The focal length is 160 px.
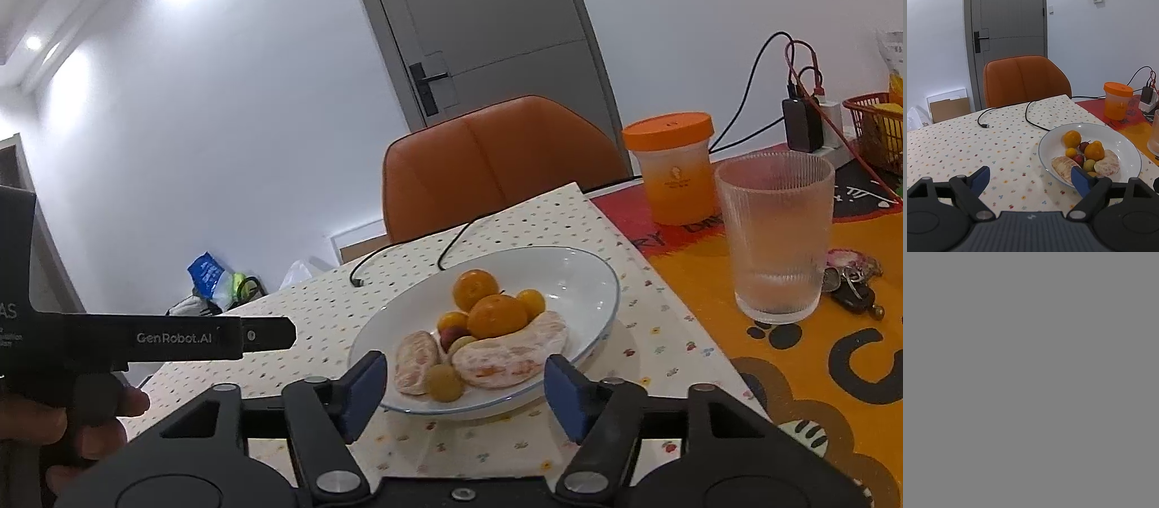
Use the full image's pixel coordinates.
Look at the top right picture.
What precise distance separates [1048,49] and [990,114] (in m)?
1.456

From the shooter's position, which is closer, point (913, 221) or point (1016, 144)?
point (913, 221)

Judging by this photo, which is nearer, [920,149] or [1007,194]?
[1007,194]

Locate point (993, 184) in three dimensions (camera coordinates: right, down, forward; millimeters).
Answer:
(-71, 106, 269)

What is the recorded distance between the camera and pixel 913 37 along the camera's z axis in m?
1.068

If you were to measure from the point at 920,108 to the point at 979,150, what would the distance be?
1.573m

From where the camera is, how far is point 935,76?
53.73 inches

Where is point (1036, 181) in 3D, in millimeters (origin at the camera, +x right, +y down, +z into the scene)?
(7, 100, 272)

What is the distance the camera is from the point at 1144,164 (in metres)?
0.285

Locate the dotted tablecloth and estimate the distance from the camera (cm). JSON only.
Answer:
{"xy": [958, 150], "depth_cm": 35.1}

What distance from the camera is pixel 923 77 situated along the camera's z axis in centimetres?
131.2

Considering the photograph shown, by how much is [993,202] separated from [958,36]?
1618mm

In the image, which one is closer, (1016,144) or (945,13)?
(1016,144)

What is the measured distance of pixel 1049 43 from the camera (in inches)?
63.69

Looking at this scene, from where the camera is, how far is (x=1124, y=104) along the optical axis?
0.443m

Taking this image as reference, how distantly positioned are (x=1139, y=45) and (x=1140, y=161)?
0.792 meters

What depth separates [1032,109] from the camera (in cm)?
53.8

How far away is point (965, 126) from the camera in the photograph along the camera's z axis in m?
0.454
